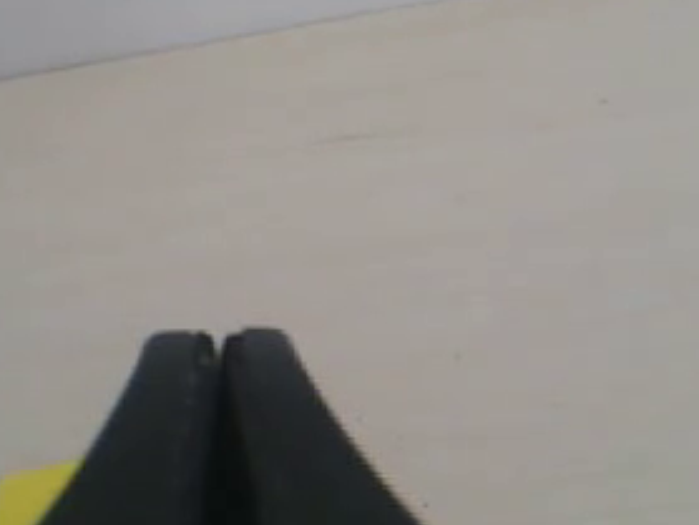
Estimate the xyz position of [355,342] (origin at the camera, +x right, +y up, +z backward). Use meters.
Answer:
(0.002, -0.027, -0.437)

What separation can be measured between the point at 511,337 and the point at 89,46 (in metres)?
0.332

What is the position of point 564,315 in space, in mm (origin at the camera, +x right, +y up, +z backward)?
(70, -16, -431)

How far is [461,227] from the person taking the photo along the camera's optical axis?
1.583 feet

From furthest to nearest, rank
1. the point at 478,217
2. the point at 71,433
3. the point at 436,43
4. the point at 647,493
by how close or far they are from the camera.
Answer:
the point at 436,43, the point at 478,217, the point at 71,433, the point at 647,493

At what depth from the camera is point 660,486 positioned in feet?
1.192

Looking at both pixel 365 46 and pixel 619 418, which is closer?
pixel 619 418

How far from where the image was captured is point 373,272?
1.539 ft

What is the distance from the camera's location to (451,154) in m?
0.528

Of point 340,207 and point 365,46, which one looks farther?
point 365,46

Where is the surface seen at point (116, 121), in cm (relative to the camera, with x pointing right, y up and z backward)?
(-11.5, 6.9, -60.5)

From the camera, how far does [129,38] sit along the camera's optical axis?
2.153 ft

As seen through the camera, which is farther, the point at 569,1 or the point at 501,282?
the point at 569,1

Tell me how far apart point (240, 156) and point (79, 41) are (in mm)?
155

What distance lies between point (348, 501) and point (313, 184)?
442 mm

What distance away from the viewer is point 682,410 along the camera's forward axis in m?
0.386

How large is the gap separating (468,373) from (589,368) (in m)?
0.037

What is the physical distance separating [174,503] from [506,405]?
31.8 cm

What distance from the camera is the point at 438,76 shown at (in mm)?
585

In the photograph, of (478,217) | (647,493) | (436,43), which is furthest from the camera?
(436,43)

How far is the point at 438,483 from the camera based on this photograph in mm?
376

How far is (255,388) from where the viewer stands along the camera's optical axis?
10.5 cm

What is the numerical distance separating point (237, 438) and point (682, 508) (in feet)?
0.917
